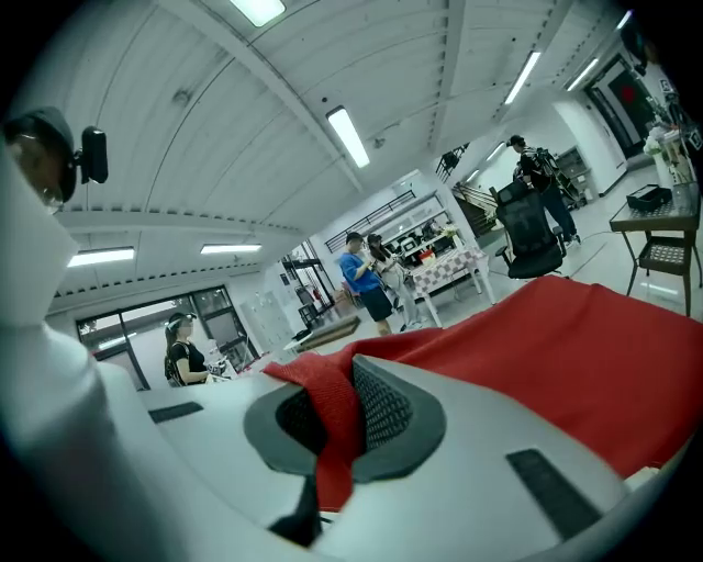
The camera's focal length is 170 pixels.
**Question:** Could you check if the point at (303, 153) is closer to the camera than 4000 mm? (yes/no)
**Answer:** Yes

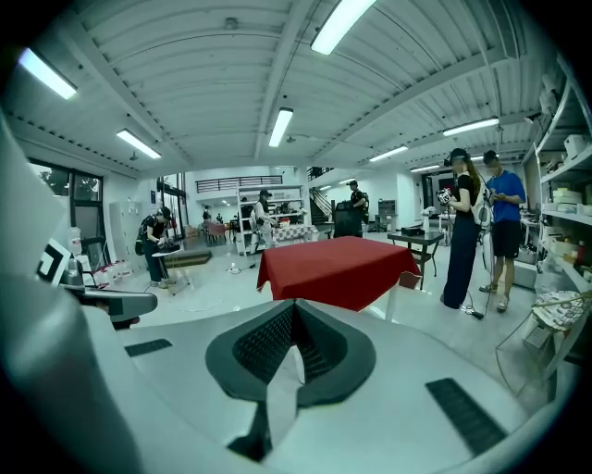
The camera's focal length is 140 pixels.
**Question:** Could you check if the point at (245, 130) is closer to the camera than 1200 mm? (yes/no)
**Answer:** No

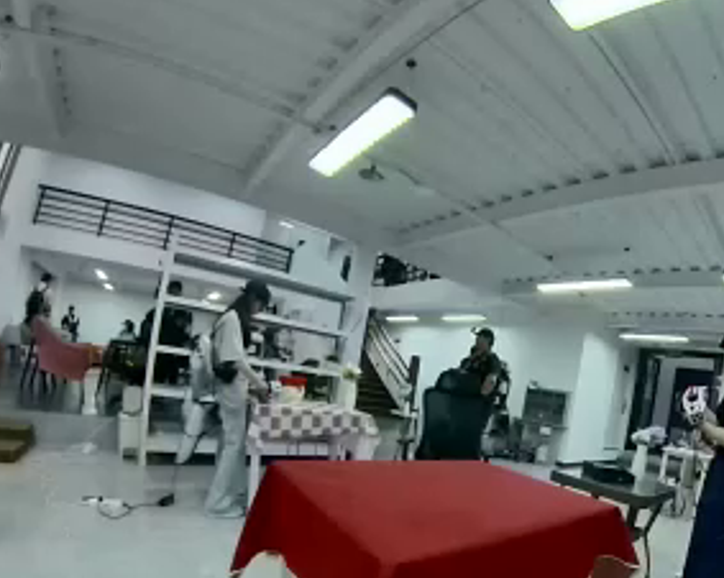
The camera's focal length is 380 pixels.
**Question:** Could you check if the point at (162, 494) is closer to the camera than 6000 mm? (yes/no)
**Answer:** Yes

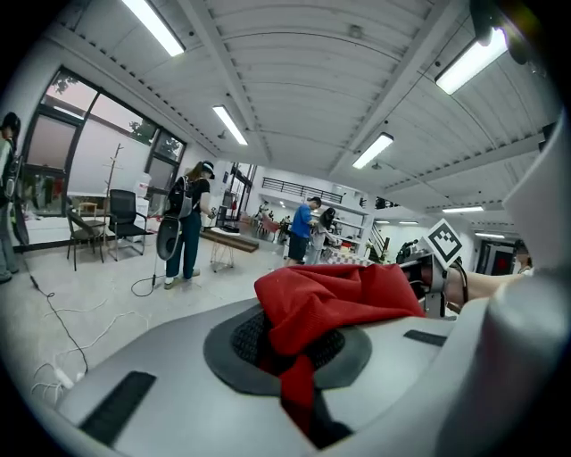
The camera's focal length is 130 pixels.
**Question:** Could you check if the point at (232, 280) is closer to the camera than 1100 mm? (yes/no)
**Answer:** No

